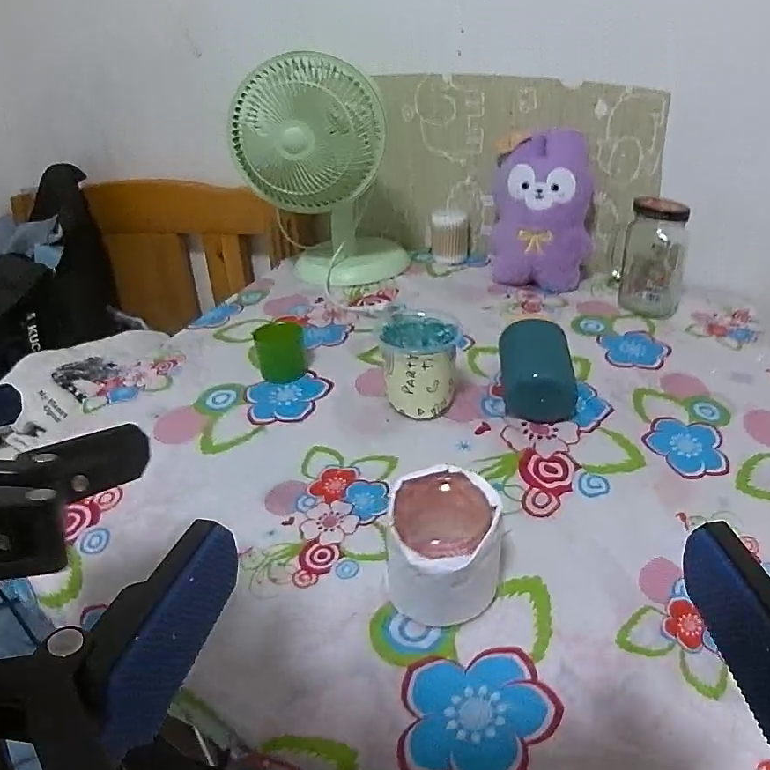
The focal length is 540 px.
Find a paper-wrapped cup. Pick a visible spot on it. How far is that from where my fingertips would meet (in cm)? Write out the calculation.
Where the fingertips would meet: pixel (463, 521), depth ≈ 12.9 cm
Paper-wrapped cup: pixel (435, 592), depth ≈ 27.3 cm
Forward = object depth − fingertip depth = 27.3 − 12.9 = 14.4 cm
Right of the fingertips ≈ -1.4 cm
Down from the fingertips ≈ 8.1 cm
Straight-line distance = √(forward² + right² + down²) = √(14.4² + (-1.4)² + 8.1²) = 16.6 cm
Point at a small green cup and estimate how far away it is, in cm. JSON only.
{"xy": [278, 341], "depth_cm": 50.7}
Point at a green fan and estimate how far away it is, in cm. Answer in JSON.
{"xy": [308, 118], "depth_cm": 59.5}
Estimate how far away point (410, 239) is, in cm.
87.4
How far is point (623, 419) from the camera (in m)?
0.477
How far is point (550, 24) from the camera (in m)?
0.644
